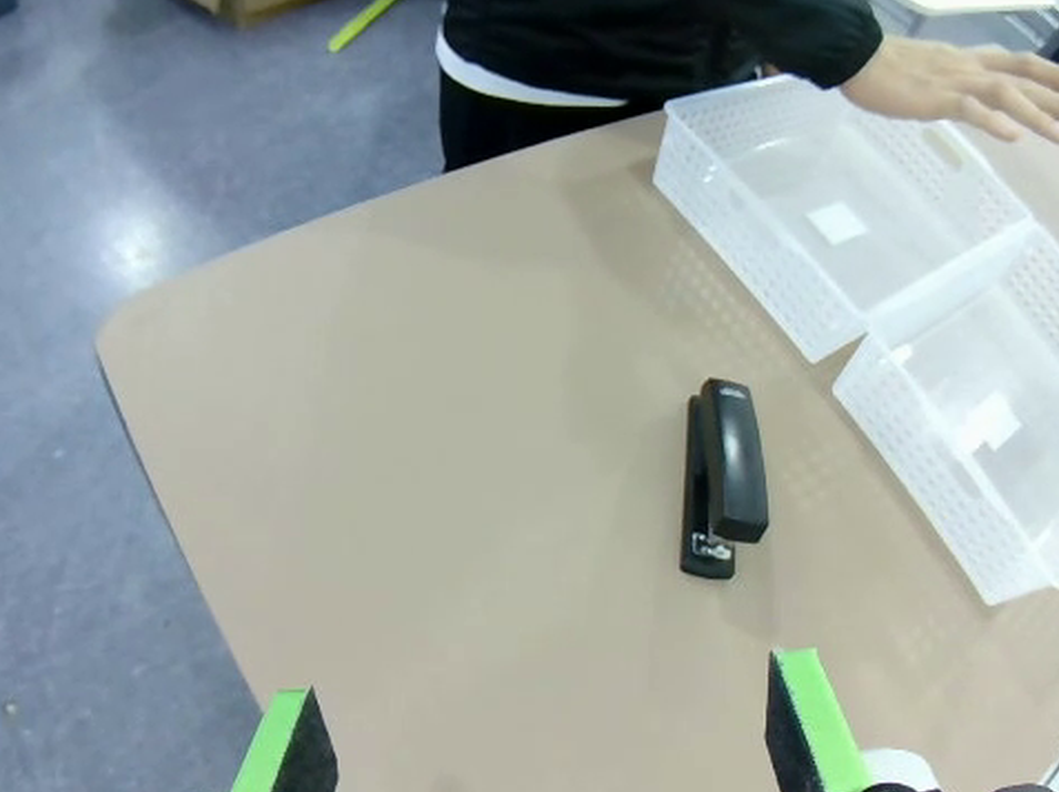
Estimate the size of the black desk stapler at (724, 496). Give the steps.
Real size ~ 11.7 cm
Edge pixels: (724, 382), (724, 577)
Apparent size = 577 - 382 = 195 px
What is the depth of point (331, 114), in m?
1.869
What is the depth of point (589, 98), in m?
0.702
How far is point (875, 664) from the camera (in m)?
0.447
